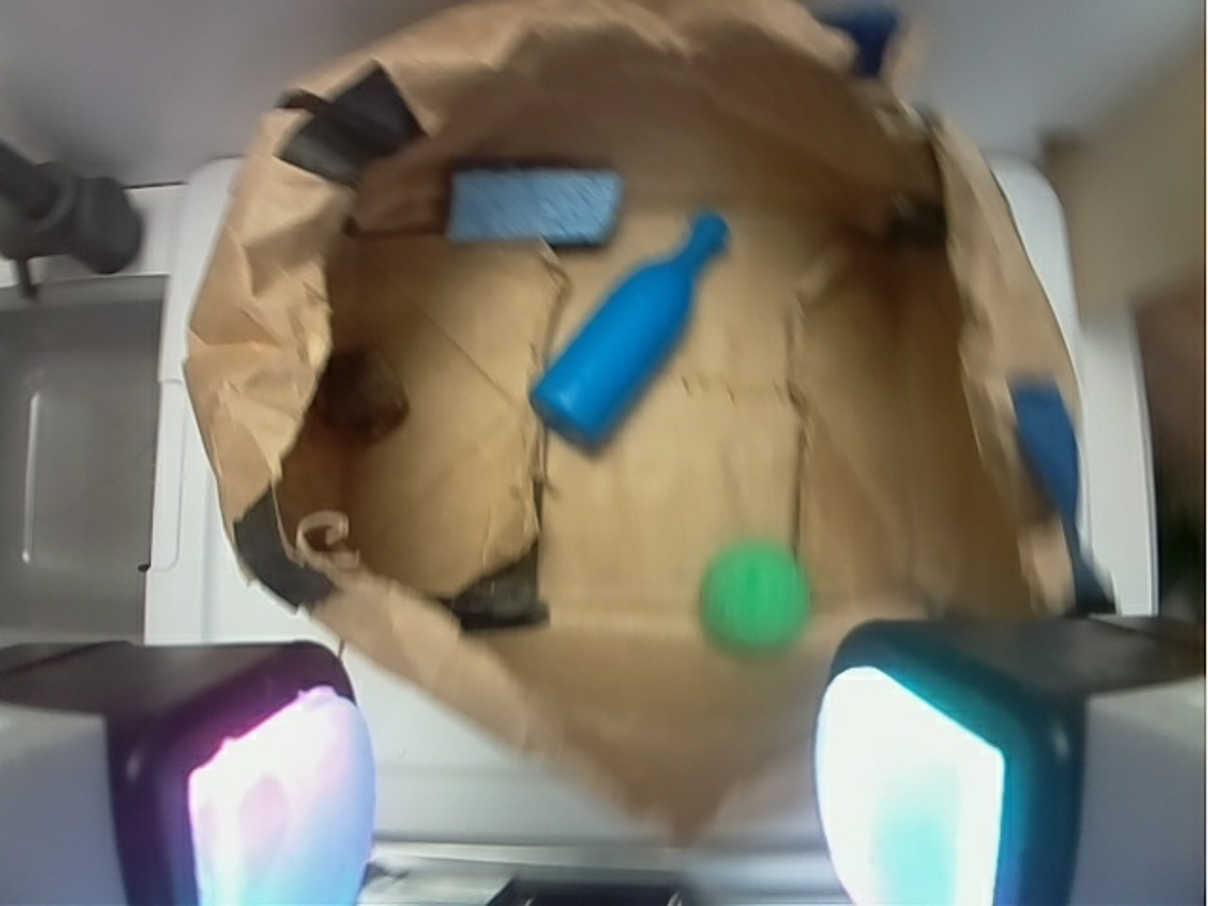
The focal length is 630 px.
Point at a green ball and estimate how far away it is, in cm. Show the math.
Location: (755, 597)
Edges: (755, 542), (755, 652)
Apparent span = 652 − 542 = 110 px
Physical span ≈ 4.0 cm
Depth = focal length × physical span / apparent span = 630 × 4.0 / 110 = 22.9 cm
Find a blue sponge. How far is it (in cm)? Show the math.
Location: (536, 204)
Edges: (451, 202), (619, 210)
Apparent span = √((619 − 451)² + (210 − 202)²) = 168 px
Physical span ≈ 7.0 cm
Depth = focal length × physical span / apparent span = 630 × 7.0 / 168 = 26.2 cm
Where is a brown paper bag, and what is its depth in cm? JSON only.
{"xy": [255, 378], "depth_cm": 16.0}
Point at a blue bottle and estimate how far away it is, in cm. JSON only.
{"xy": [623, 340], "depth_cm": 24.3}
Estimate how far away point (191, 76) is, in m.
0.235
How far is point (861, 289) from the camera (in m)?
0.271
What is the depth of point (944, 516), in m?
0.246
